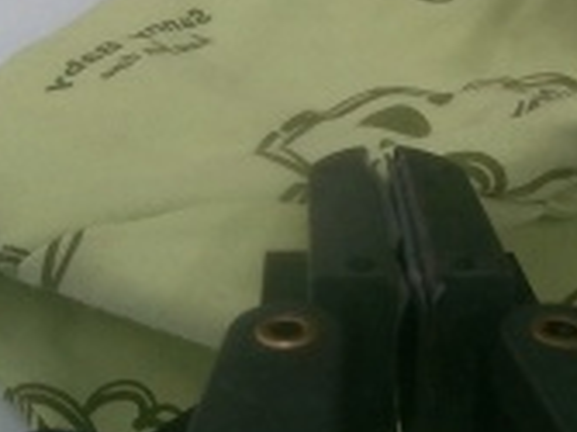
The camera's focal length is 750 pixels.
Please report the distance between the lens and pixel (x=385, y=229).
9.0 cm
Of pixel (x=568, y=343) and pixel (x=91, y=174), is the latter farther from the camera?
yep
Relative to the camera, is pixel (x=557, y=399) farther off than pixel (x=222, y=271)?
nope
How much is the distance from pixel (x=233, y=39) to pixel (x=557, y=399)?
14.4 cm
